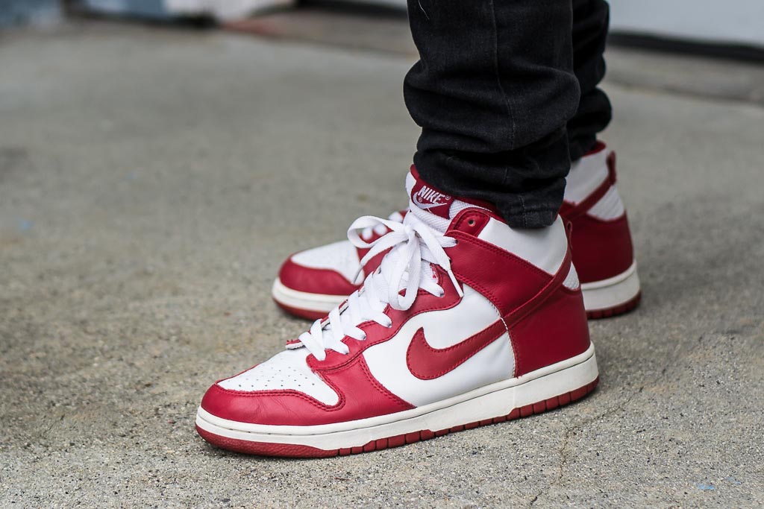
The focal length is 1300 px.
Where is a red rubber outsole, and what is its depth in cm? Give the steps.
Location: (389, 441)
Endpoints: (209, 441), (594, 389)
Apparent size = √((594 − 209)² + (441 − 389)²) = 388 px
True size ≈ 27.7 cm
Depth = focal length × true size ÷ apparent size = 1300 × 27.7 ÷ 388 = 92.8 cm
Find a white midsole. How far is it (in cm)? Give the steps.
Location: (419, 415)
Endpoints: (196, 424), (597, 375)
Apparent size = √((597 − 196)² + (424 − 375)²) = 404 px
True size ≈ 29.4 cm
Depth = focal length × true size ÷ apparent size = 1300 × 29.4 ÷ 404 = 94.6 cm
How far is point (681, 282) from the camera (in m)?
1.188
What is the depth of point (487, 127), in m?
0.893
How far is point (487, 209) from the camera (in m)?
0.931
